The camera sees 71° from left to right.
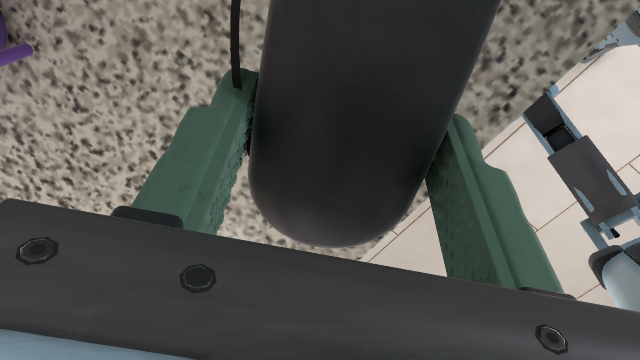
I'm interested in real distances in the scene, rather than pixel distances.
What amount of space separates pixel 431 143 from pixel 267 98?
4.8cm

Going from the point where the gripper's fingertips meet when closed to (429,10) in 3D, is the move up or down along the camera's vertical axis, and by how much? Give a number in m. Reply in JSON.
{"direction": "up", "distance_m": 0.019}

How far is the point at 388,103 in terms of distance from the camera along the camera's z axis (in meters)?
0.117

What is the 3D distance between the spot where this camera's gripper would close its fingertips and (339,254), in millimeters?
295

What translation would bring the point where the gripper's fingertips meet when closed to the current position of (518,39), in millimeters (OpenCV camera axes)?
(133, -79, 168)

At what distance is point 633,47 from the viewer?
3.696ft

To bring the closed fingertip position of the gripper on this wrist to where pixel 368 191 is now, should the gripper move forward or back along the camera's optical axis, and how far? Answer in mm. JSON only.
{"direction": "back", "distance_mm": 20}

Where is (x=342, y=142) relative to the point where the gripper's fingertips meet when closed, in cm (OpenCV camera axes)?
(-0.2, 1.1, -2.9)

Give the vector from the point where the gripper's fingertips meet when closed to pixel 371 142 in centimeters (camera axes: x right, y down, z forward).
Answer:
(0.6, 1.1, -2.9)

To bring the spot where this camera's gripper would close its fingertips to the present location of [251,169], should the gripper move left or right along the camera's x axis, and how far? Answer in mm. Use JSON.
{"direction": "left", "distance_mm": 29}

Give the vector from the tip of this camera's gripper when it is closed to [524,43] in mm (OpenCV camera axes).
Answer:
(137, -76, 168)

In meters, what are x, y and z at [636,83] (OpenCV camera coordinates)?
(0.823, -0.251, 1.166)

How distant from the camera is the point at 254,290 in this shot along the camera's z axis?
0.060m

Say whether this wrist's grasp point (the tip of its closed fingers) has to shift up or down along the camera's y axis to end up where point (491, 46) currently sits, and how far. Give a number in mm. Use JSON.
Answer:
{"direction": "up", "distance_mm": 75}

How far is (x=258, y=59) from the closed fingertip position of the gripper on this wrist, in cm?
22.0

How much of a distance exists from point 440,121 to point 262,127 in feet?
0.163

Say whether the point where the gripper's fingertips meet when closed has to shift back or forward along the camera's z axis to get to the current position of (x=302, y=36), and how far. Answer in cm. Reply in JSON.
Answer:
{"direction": "back", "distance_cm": 4.2}

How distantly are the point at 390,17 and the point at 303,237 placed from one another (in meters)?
0.071

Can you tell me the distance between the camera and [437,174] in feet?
0.453

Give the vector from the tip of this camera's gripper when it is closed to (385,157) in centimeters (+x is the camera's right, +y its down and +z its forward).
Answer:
(1.0, 1.5, -2.5)
